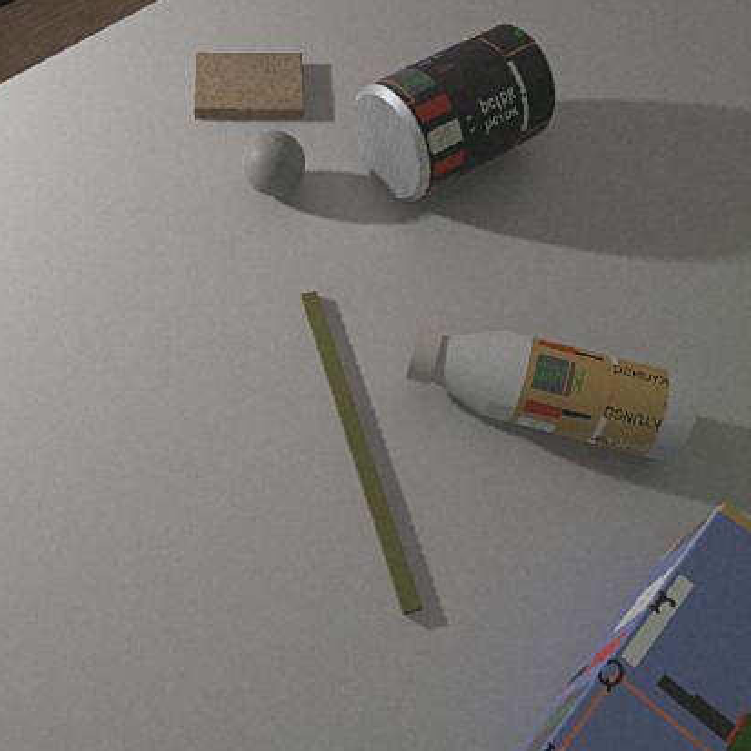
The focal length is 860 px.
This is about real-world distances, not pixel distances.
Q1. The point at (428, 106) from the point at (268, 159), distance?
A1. approximately 10cm

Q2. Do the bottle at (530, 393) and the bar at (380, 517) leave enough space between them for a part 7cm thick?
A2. no

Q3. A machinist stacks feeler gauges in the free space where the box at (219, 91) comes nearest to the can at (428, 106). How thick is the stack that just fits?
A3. approximately 5cm

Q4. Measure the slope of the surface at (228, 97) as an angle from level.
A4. approximately 0°

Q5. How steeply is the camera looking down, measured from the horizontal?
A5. approximately 58°

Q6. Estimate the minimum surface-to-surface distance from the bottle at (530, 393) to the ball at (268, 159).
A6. approximately 13cm

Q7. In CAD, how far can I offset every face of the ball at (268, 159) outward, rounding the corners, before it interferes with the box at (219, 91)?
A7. approximately 4cm

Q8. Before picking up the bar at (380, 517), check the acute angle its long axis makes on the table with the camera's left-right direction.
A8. approximately 73°

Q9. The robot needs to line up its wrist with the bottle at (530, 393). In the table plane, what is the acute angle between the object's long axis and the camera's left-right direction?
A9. approximately 14°

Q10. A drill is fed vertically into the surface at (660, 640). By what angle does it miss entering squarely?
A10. approximately 0°

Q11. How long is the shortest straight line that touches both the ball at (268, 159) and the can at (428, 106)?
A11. approximately 4cm

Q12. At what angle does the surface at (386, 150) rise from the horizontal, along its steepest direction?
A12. approximately 90°

